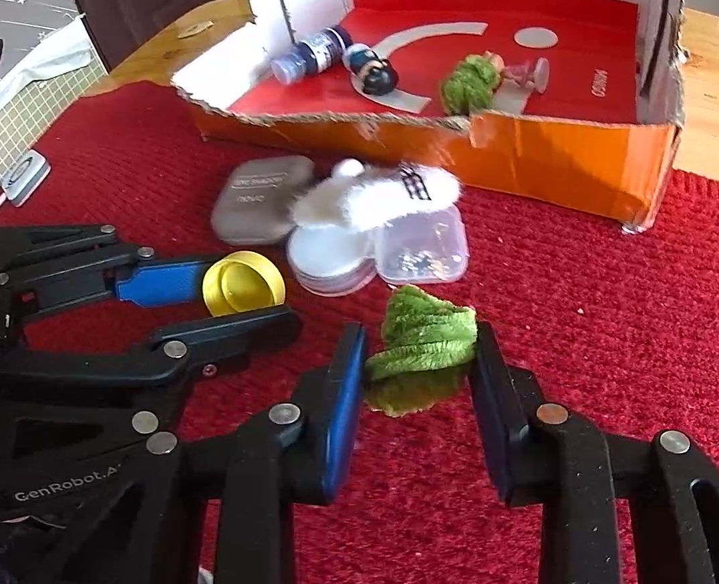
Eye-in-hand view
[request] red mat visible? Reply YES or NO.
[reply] YES
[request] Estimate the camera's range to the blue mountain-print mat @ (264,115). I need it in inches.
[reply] not in this picture
